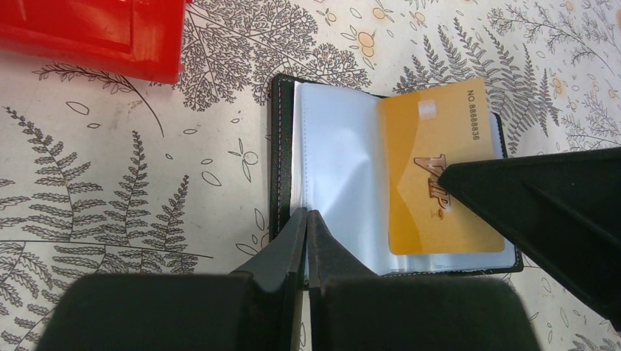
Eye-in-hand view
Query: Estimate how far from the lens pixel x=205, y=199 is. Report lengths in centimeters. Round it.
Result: 14 cm
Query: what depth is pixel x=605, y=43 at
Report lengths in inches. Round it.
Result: 12 in
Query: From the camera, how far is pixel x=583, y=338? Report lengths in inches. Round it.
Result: 8 in
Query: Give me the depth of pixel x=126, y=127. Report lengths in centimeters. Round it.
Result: 13 cm
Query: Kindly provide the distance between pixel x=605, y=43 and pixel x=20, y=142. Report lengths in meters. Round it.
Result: 0.44 m
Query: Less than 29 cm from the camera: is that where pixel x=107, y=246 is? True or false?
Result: true
